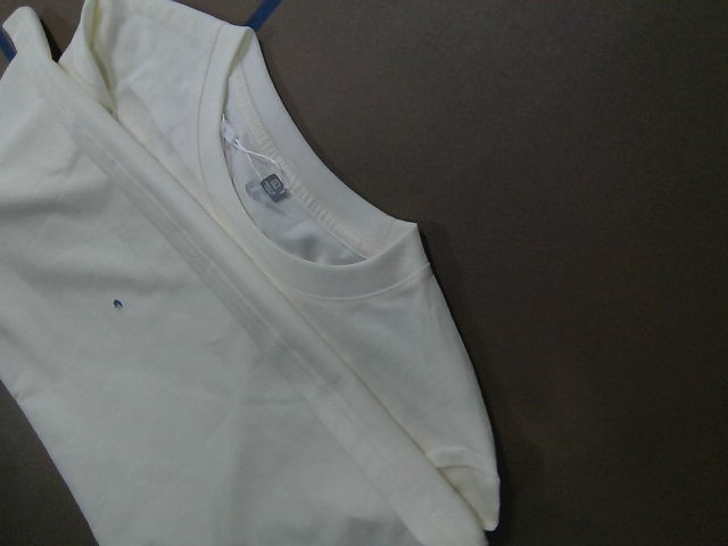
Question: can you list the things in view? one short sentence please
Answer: there's a white shirt with a small grey tag at its neck, lying on a brown surface with bits of blue line at the edge.

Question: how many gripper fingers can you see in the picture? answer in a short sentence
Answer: there are no gripper fingers visible.

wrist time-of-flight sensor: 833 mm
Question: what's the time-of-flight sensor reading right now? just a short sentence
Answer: the time-of-flight sensor reads 833 mm.

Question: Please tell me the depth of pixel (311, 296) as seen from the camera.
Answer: 318 mm

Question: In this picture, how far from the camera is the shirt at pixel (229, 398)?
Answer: 350 mm

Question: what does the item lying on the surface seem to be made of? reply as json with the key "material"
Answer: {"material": "fabric"}

